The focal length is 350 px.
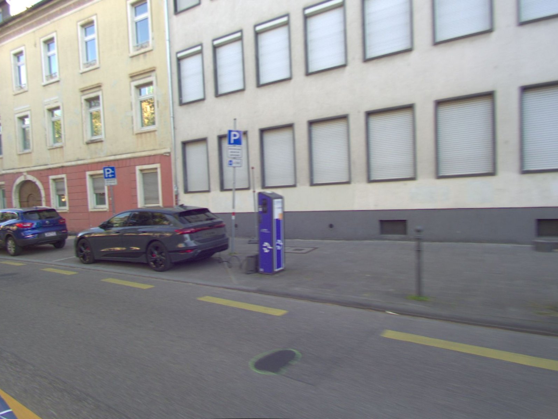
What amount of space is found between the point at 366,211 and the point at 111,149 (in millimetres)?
11733

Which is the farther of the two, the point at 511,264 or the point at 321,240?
the point at 321,240

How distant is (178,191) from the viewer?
1388cm

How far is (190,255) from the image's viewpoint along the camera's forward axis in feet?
25.4

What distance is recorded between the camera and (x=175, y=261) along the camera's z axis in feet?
25.5

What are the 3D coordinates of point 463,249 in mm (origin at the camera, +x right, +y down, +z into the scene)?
(4565, 954, 9036)

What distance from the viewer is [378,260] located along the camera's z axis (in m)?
8.22

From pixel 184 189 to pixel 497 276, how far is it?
10770 mm

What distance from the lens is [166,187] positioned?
14198mm

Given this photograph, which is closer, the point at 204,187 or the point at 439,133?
the point at 439,133

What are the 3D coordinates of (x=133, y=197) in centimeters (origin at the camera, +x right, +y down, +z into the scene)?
(-648, -52, 1502)

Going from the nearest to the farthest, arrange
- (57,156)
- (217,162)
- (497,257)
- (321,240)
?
(497,257), (321,240), (217,162), (57,156)

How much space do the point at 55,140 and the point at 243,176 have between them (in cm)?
1208

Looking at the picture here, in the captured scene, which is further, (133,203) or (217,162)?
(133,203)

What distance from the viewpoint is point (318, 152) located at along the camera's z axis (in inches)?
445

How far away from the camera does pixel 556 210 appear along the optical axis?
863 cm

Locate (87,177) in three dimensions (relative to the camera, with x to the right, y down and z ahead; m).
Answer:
(-9.34, -1.52, 16.23)

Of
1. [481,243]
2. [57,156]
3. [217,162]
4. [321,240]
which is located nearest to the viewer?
[481,243]

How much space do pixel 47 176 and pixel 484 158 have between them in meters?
19.3

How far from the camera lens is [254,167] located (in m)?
12.3

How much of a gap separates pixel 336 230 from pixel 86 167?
12.5m

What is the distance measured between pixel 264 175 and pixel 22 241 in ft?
27.9

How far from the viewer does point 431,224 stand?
982 cm
